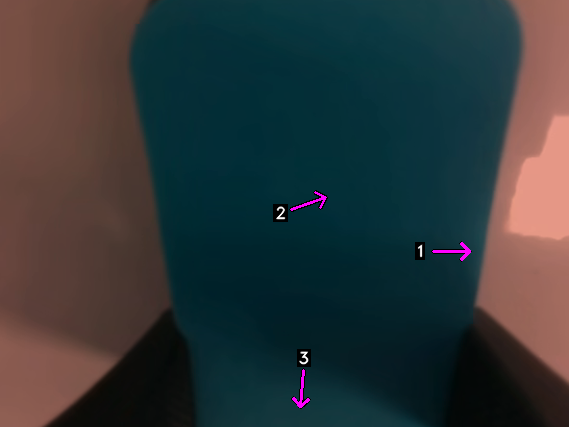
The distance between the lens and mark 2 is 86 mm.
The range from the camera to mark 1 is 91 mm.
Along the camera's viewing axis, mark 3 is 108 mm out.
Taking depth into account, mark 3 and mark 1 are 47 mm apart.
